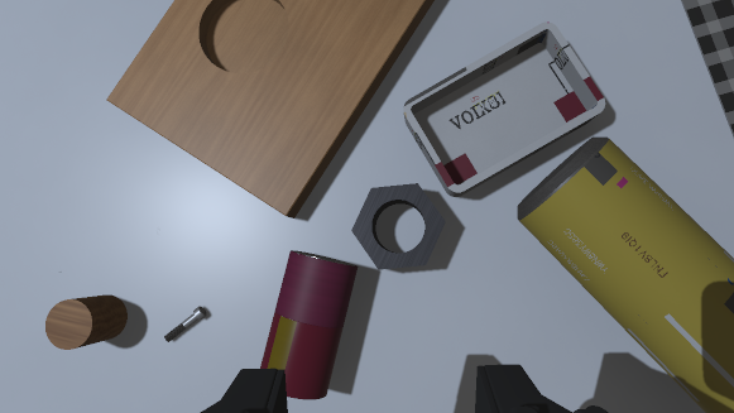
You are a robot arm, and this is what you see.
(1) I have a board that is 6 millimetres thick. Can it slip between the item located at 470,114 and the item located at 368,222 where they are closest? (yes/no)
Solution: Yes
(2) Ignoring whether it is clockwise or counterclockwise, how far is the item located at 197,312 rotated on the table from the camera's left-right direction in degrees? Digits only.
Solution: 38
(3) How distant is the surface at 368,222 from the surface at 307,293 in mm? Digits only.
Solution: 43
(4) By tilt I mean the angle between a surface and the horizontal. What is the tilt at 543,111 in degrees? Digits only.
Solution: 0
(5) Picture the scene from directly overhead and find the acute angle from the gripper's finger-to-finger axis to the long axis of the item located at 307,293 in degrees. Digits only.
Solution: 76
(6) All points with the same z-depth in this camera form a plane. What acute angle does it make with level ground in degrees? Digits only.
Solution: 8
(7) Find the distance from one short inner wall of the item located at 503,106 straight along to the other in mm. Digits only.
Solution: 77
